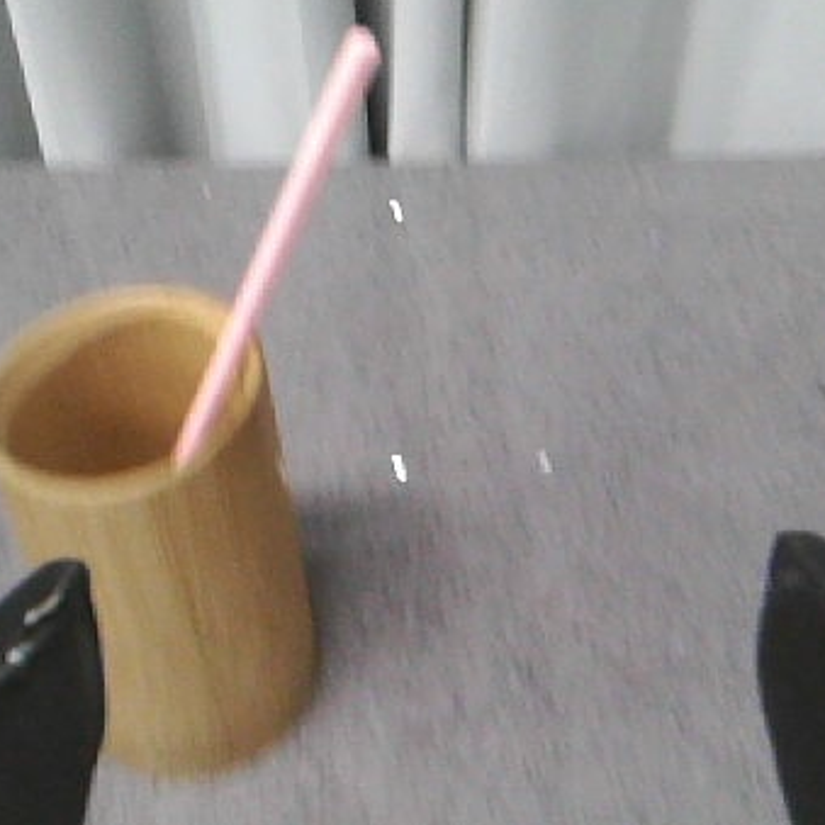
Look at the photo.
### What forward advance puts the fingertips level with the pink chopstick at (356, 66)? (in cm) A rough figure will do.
20 cm.

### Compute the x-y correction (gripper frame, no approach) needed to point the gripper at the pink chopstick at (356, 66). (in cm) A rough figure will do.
2 cm left and 2 cm up.

